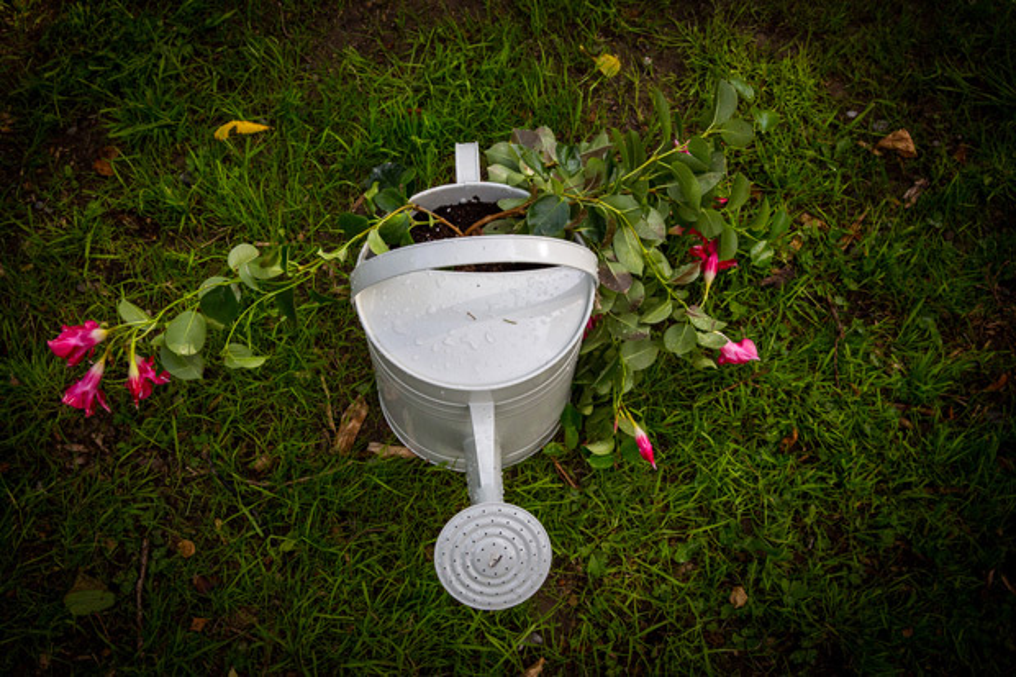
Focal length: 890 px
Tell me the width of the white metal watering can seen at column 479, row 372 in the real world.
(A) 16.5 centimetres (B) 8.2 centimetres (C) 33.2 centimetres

(A) 16.5 centimetres

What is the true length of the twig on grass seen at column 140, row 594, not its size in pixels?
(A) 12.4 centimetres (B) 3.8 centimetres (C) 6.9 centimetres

(A) 12.4 centimetres

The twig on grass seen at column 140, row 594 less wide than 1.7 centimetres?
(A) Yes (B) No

(A) Yes

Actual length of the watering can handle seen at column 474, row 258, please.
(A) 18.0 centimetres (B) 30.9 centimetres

(A) 18.0 centimetres

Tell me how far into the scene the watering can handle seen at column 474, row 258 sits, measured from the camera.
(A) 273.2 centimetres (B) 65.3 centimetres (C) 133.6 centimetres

(B) 65.3 centimetres

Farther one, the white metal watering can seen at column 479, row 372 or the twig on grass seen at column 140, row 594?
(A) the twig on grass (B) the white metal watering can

(A) the twig on grass

